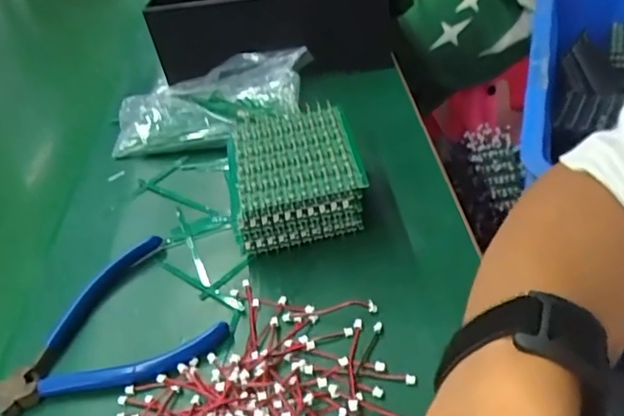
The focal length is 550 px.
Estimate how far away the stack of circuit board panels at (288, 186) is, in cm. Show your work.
Edge pixels: (294, 112), (294, 246)
True size ≈ 9.4 cm
Size in the image = 246 − 112 = 134 px
Depth = focal length × true size / size in the image = 550 × 9.4 / 134 = 38.6 cm
